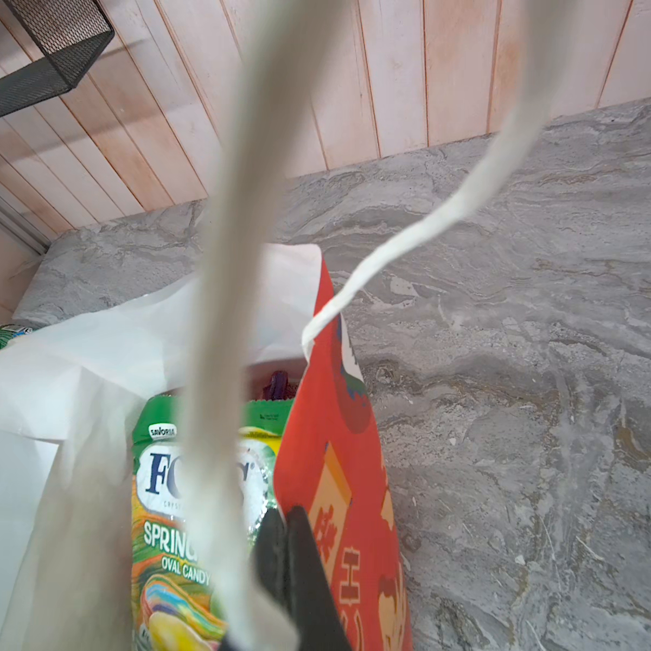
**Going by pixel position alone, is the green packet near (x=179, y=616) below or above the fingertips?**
below

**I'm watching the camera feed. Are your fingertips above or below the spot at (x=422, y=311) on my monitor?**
below

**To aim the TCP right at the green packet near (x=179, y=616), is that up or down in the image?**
down

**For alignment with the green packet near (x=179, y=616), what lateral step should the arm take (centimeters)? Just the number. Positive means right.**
-4.8

